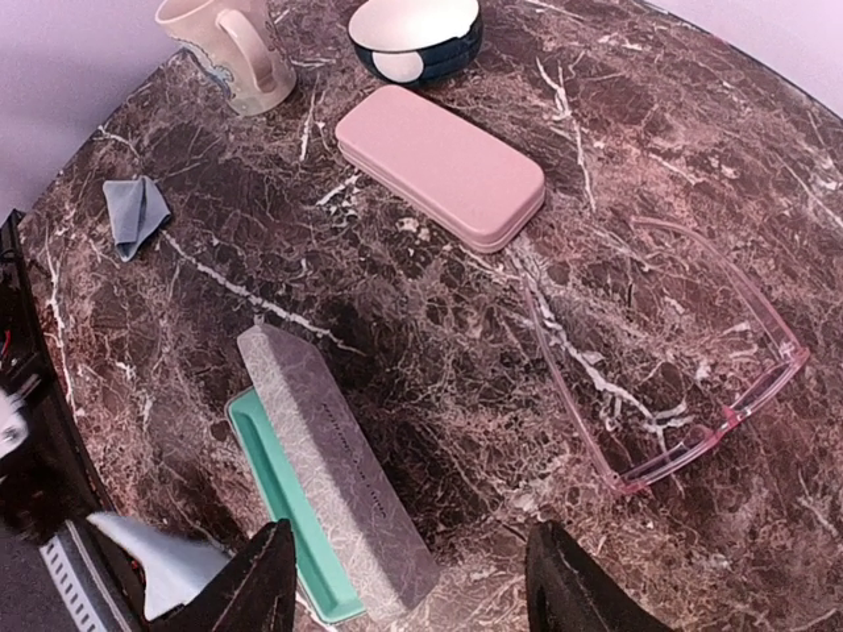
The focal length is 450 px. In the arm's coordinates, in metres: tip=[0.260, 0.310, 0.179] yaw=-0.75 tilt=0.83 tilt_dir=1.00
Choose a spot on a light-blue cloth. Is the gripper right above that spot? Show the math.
Light-blue cloth: at (136, 203)
Where the gripper would land: (468, 506)
Error right in the picture ≈ -0.307 m
Error up in the picture ≈ 0.259 m
Picture right, in the arm's axes = (cos(yaw), sin(yaw)) = (cos(-0.75), sin(-0.75)) = (0.732, -0.682)
Picture up, in the arm's axes = (-sin(yaw), cos(yaw)) = (0.682, 0.732)
Move = error right × picture right + error up × picture up = -0.307 × (0.732, -0.682) + 0.259 × (0.682, 0.732) = (-0.048, 0.399) m
Target = tip + move = (0.260, 0.310) + (-0.048, 0.399) = (0.212, 0.709) m
Length of the move = √((-0.048)² + 0.399²) = 0.402 m
Lined up (within 0.02 m)? 0.402 ≥ 0.02, so no
